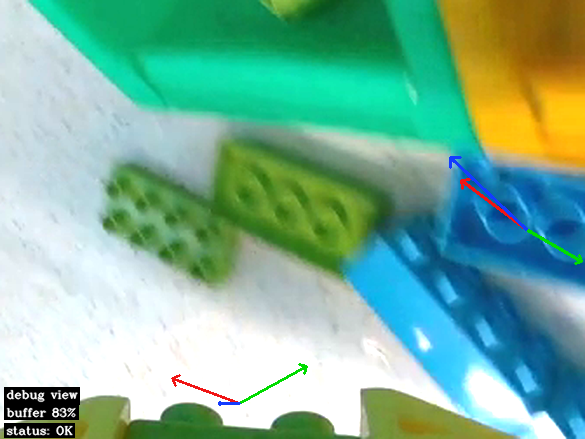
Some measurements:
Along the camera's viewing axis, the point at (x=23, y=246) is 34.3 cm out.
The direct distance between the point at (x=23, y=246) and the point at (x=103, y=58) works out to 16.9 cm.
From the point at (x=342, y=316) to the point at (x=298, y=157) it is 6.1 cm.
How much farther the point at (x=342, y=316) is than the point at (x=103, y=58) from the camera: 4.8 cm.
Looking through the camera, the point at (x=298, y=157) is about 24.7 cm away.
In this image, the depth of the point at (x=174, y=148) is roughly 27.6 cm.
